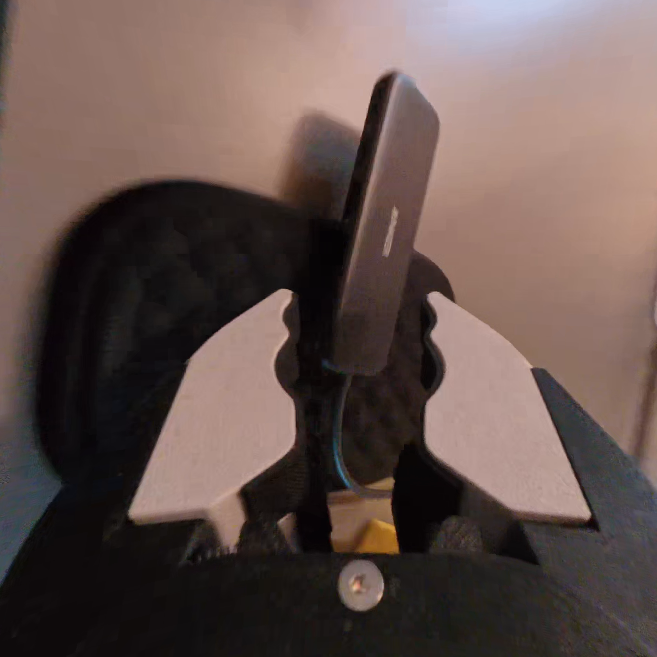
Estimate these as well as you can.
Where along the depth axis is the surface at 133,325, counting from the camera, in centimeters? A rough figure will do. 13
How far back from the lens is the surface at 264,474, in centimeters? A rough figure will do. 7
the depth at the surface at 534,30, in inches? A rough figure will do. 9
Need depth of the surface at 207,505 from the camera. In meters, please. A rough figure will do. 0.07
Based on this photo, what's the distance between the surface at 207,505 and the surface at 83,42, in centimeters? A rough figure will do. 14
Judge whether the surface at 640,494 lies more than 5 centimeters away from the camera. Yes
